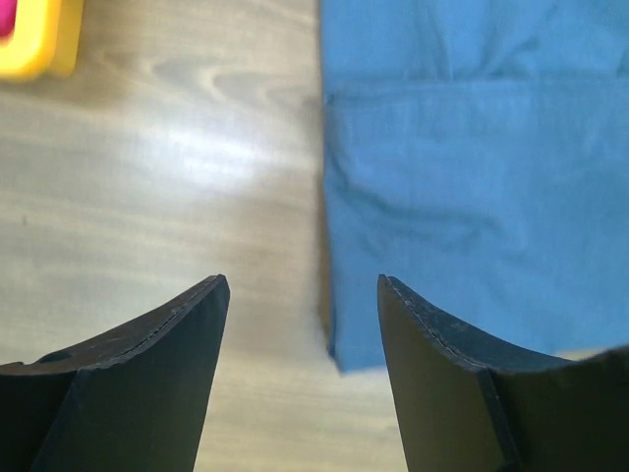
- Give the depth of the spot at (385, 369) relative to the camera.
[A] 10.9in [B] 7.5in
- A
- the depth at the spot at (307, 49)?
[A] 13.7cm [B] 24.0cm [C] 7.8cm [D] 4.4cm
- B
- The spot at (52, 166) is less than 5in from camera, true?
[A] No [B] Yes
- A
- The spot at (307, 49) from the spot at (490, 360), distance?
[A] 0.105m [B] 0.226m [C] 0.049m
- B
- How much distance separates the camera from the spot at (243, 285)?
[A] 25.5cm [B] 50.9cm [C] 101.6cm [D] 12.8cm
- A
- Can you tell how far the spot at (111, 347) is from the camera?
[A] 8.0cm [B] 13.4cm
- A
